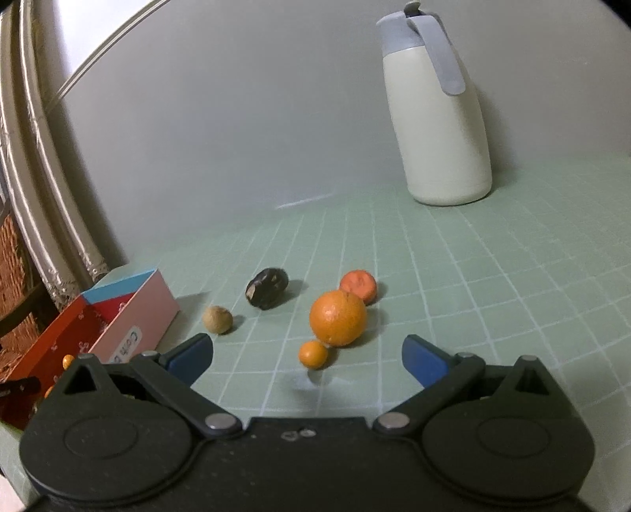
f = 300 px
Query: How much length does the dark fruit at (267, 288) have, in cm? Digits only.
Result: 4.4
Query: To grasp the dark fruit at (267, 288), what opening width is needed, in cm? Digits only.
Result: 3.0
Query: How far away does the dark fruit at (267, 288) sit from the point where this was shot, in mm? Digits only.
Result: 264
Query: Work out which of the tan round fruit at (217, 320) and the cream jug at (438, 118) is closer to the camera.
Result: tan round fruit
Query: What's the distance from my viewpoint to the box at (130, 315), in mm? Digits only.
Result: 243
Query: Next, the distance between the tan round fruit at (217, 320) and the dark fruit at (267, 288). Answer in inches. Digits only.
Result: 2.1
